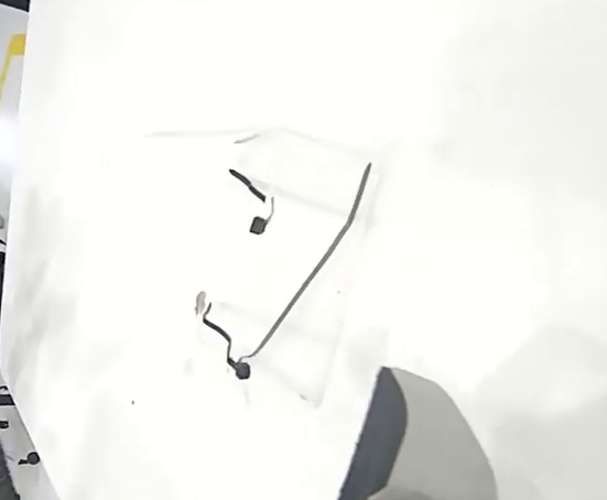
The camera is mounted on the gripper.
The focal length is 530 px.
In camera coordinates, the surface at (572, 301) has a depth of 14 centimeters.
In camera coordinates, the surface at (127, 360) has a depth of 32 centimeters.
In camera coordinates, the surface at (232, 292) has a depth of 24 centimeters.
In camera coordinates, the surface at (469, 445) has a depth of 9 centimeters.
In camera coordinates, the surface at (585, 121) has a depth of 14 centimeters.
